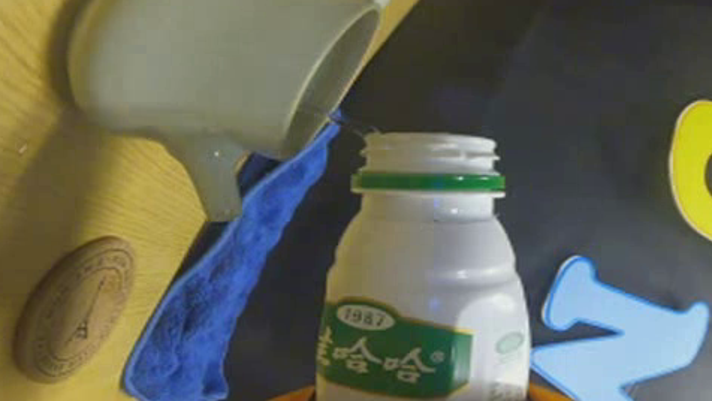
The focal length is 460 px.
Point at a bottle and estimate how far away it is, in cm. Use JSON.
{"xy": [424, 344], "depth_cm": 10.1}
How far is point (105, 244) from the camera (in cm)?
17.3
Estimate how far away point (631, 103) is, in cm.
49.7
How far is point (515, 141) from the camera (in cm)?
50.4
